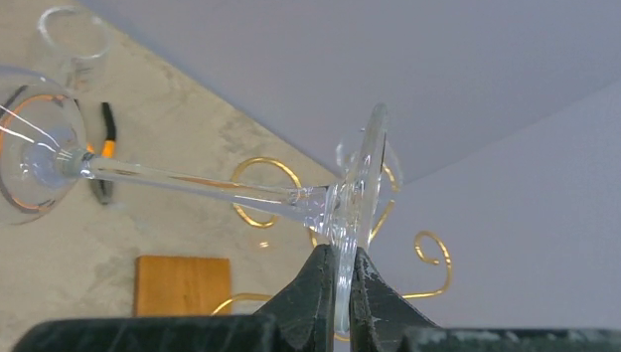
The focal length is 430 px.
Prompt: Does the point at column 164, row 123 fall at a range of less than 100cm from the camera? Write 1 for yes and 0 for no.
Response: 1

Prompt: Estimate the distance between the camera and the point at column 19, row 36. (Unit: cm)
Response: 58.6cm.

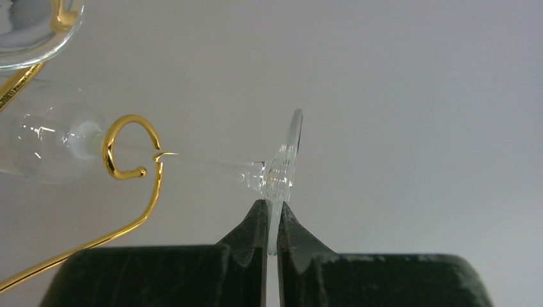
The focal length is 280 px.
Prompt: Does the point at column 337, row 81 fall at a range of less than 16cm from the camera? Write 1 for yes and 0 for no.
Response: 0

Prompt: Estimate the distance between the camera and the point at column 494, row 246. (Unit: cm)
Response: 28.2cm.

